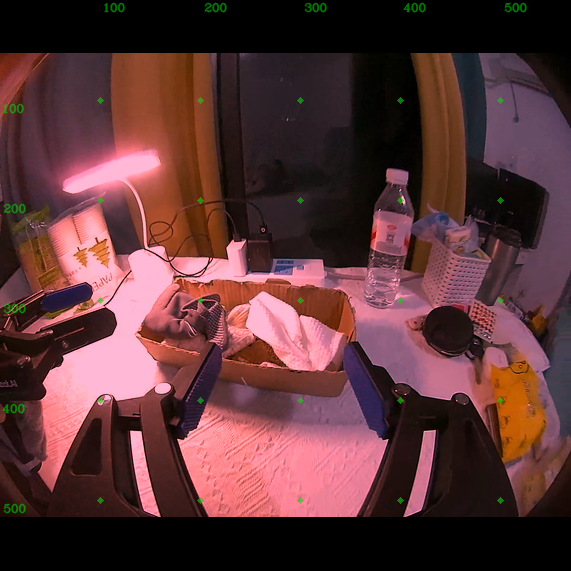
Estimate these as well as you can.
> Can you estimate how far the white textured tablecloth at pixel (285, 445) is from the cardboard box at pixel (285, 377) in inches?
3.1 inches
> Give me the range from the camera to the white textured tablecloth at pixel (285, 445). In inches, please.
7.3 inches
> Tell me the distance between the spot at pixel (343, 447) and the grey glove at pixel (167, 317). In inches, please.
9.7 inches
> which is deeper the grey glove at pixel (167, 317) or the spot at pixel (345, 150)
the spot at pixel (345, 150)
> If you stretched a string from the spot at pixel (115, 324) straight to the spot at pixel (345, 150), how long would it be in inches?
33.8 inches
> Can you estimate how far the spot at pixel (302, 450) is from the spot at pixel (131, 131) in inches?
27.6 inches
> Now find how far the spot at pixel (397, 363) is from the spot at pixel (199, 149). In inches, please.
23.9 inches
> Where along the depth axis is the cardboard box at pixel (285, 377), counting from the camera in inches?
8.1 inches
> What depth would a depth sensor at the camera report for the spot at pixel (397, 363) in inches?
10.1 inches
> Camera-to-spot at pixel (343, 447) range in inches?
7.0 inches
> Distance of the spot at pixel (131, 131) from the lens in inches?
13.6 inches
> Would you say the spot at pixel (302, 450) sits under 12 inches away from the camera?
yes
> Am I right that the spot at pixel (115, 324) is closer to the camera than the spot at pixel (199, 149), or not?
yes
